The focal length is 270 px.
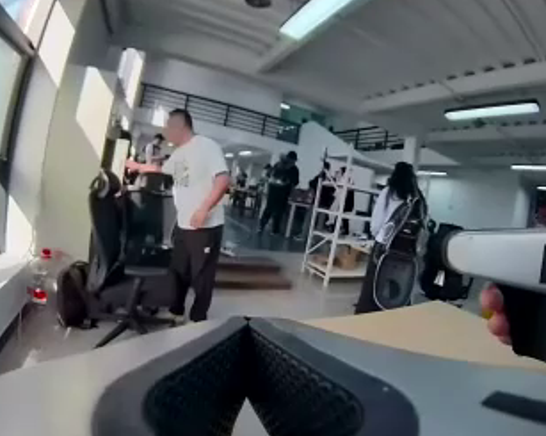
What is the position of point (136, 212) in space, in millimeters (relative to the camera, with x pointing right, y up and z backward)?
(-1000, 24, -1809)

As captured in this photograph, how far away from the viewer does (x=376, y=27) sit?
2.015 metres

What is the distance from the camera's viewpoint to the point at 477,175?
4347mm

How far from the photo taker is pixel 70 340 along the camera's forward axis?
1.346 meters

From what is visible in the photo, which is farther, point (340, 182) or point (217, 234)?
point (340, 182)

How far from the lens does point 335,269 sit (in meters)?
3.659

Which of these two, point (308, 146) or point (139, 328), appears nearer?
point (139, 328)

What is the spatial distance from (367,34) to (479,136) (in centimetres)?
290.0

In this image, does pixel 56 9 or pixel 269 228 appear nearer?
pixel 56 9

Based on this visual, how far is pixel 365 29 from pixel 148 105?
3853 mm

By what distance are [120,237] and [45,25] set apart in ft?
5.317

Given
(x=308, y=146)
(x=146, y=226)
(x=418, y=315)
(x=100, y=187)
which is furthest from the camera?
(x=308, y=146)

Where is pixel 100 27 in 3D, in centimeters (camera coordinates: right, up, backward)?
(-155.2, 172.4, -177.2)

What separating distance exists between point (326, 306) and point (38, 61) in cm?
336.9

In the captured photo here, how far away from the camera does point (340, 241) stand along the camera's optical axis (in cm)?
344.9

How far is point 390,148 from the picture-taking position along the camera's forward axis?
460.9 centimetres

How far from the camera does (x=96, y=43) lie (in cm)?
183.6

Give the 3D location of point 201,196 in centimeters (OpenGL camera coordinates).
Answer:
(-46.4, 13.6, -170.1)

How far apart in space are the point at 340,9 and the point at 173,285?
82.97 inches

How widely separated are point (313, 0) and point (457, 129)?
3.833 m

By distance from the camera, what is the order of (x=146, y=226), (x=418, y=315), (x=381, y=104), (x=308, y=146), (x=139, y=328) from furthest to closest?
(x=308, y=146) → (x=381, y=104) → (x=146, y=226) → (x=139, y=328) → (x=418, y=315)

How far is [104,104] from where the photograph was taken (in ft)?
4.969

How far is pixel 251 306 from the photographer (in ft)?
8.294
